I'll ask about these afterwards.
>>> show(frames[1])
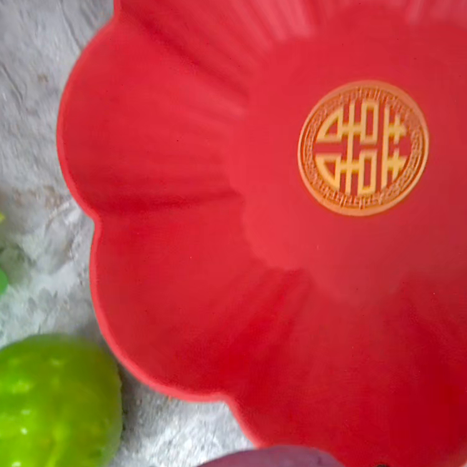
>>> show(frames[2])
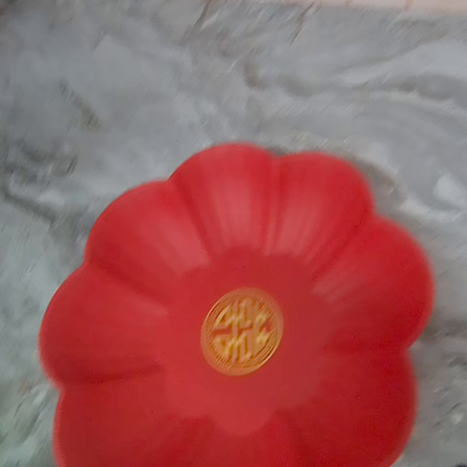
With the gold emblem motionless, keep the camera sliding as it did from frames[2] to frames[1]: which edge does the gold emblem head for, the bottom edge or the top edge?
The top edge

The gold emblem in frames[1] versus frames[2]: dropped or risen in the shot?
Risen

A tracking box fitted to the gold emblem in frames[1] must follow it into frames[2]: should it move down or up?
Down

